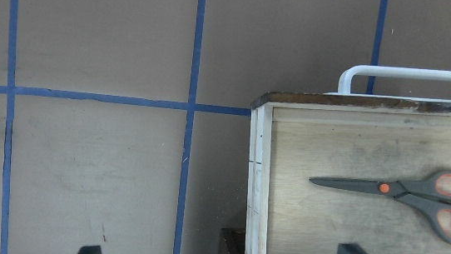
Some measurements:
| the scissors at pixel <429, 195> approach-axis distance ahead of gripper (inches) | 10.1 |
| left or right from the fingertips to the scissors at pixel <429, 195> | right |
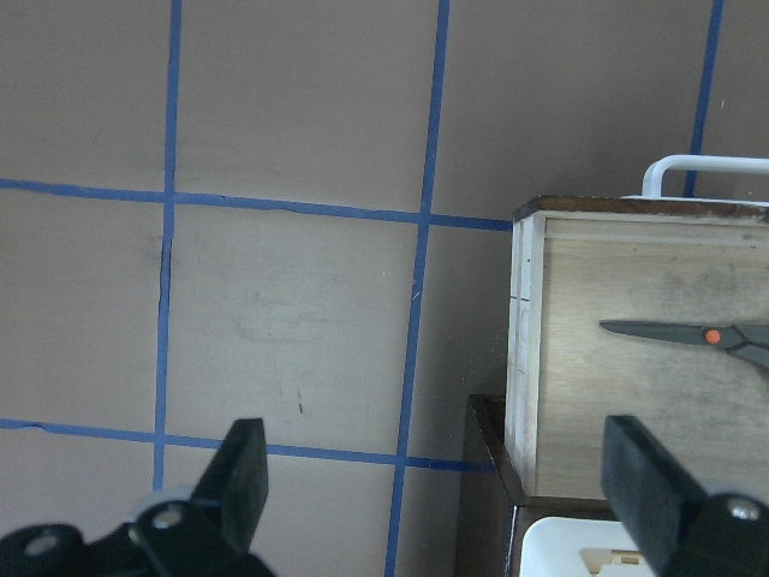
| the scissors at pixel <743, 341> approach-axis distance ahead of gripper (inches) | 9.7 |
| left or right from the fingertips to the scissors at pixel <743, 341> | right |
